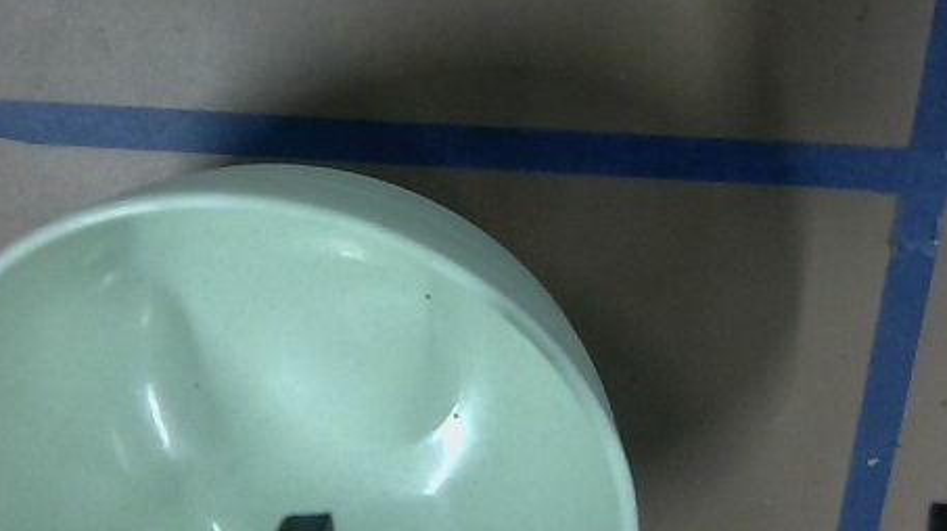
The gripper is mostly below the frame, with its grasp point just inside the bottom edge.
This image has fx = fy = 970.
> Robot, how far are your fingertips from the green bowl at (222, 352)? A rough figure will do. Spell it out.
One hundred thirteen millimetres
